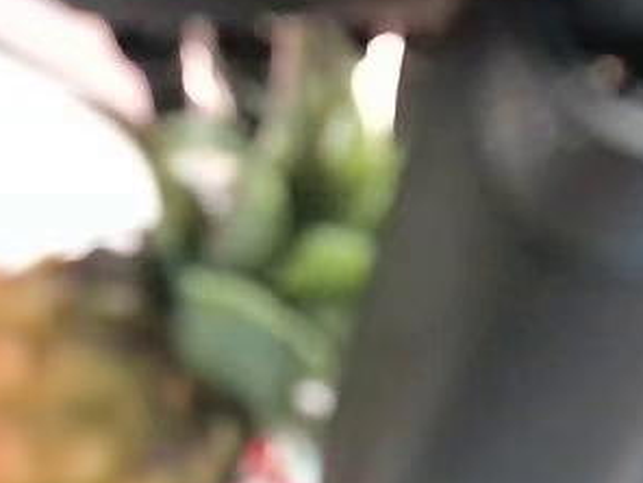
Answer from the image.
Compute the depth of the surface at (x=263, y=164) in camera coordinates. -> 11.7cm
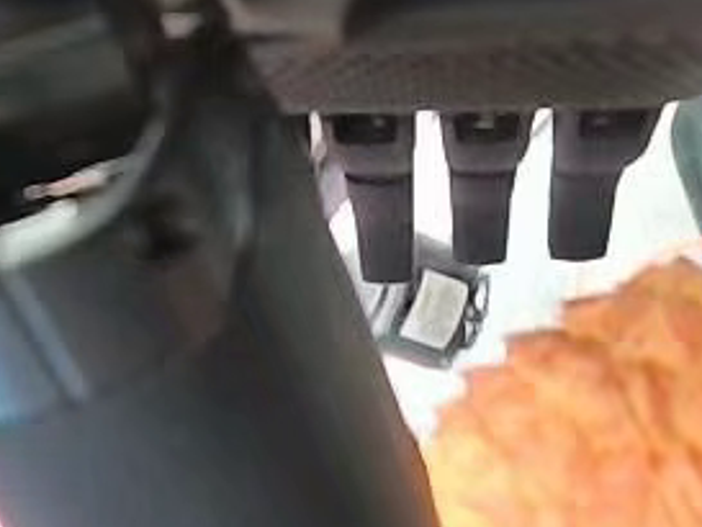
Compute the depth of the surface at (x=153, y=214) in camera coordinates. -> 5.0cm
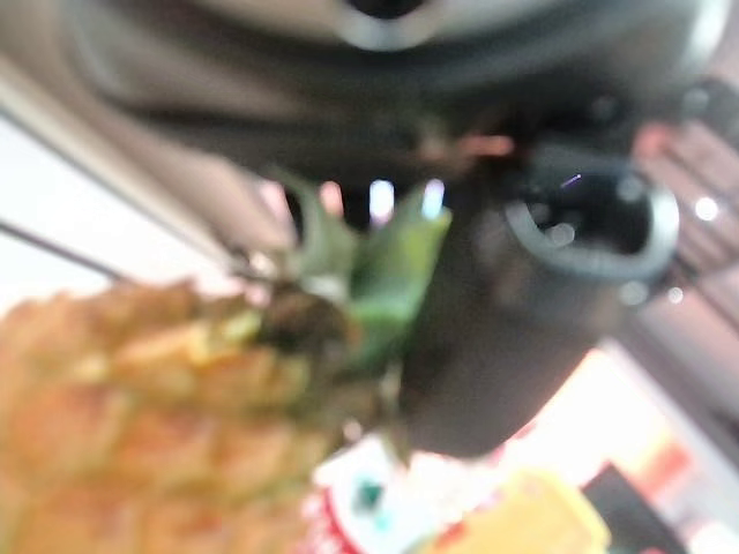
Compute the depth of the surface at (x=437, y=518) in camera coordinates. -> 19.7cm
